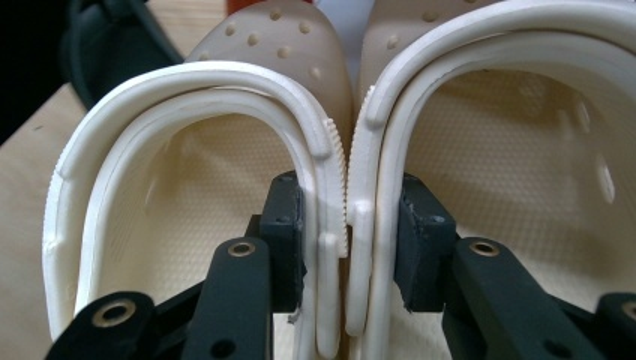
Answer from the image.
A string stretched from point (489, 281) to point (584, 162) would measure 117 mm.
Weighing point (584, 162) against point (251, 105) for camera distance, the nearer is point (251, 105).
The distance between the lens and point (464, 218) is 157 mm.
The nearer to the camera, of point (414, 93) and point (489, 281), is point (489, 281).
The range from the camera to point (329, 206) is 93 mm.
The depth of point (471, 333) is 66 mm.
